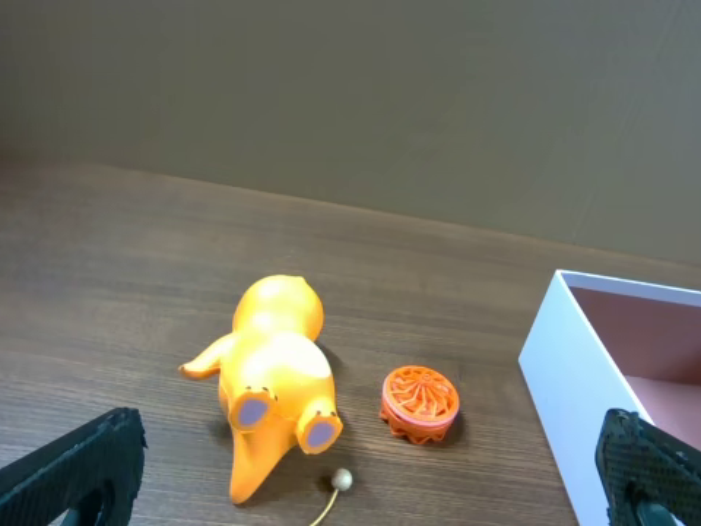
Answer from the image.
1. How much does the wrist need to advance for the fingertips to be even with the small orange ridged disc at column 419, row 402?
6.6 inches.
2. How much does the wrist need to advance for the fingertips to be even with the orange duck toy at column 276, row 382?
4.8 inches.
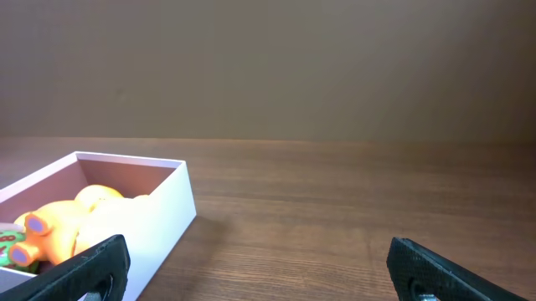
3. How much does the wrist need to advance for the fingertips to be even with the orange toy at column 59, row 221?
6.0 inches.
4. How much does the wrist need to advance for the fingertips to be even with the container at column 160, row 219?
7.0 inches.
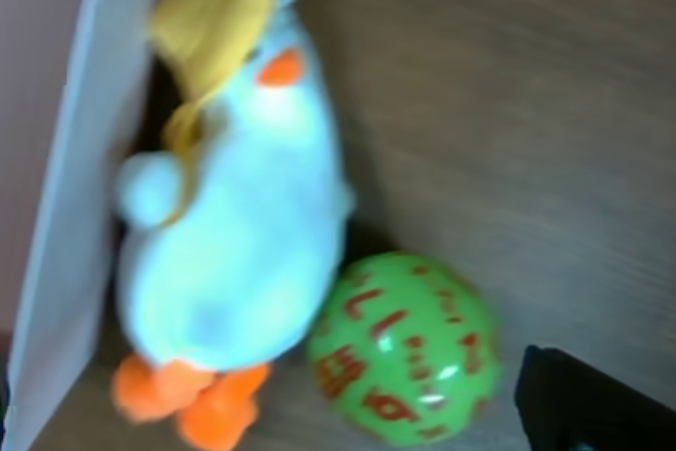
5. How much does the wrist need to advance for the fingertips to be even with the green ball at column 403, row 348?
2.2 inches.
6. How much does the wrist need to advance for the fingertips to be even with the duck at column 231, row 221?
2.8 inches.
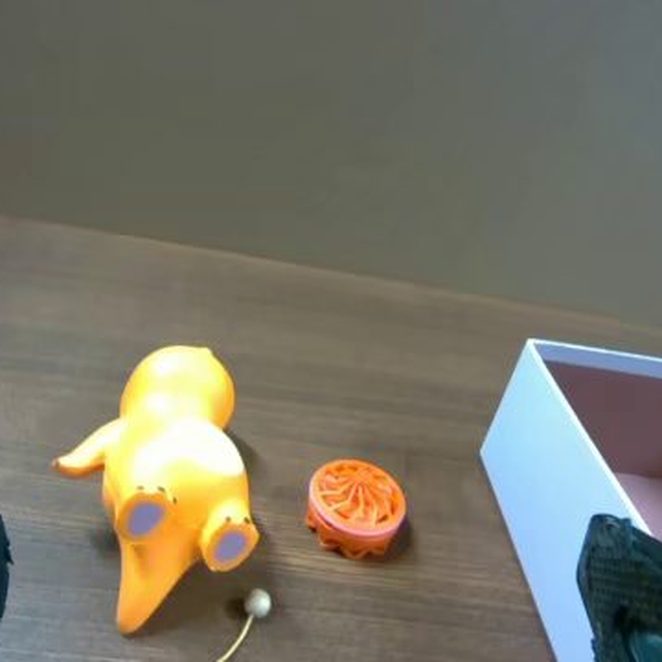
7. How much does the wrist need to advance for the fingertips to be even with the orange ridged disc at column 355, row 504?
6.6 inches.
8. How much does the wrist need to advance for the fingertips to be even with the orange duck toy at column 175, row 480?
4.7 inches.
